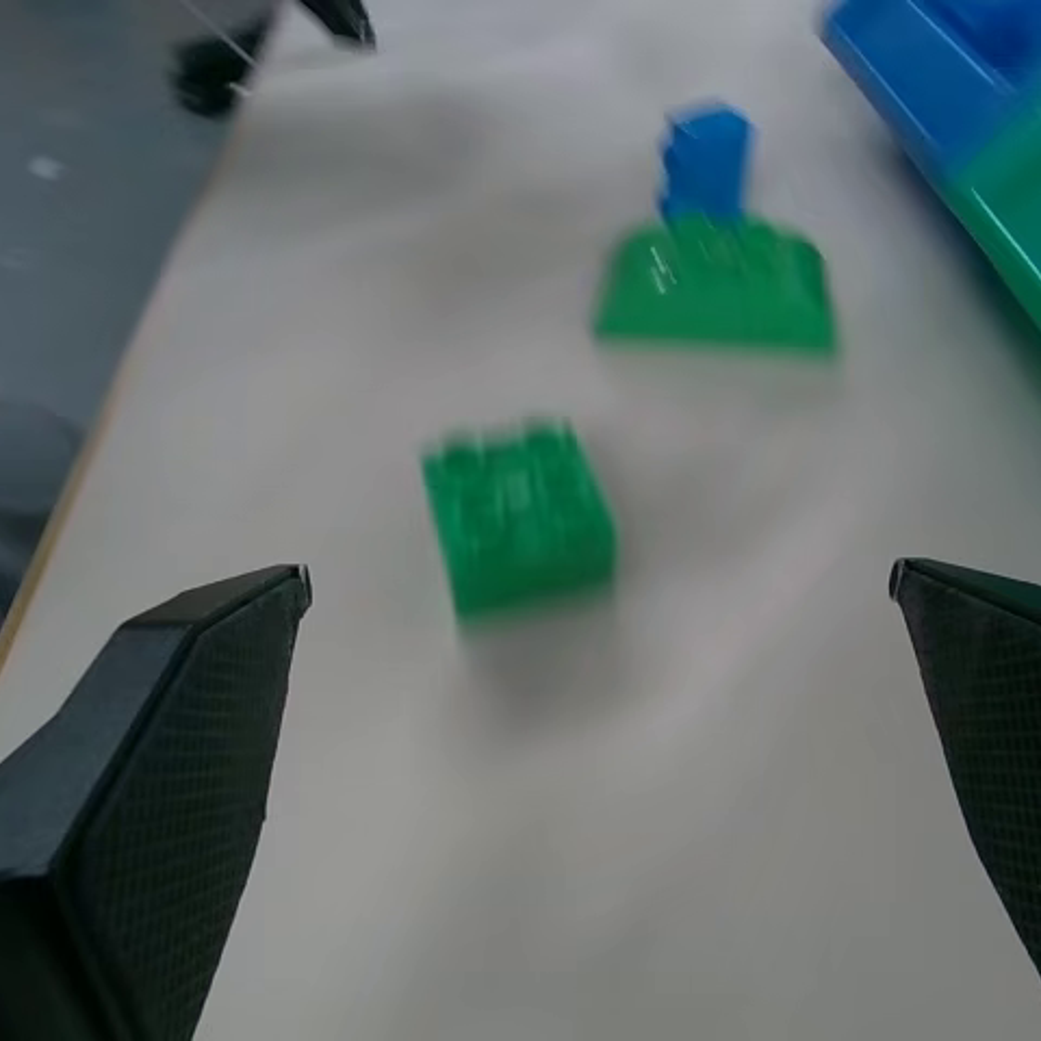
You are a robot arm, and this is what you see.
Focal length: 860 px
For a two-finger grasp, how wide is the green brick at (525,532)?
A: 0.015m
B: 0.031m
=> B
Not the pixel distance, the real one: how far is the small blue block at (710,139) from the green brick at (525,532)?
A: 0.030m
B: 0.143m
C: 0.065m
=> B
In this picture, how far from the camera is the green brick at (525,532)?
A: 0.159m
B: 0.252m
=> A
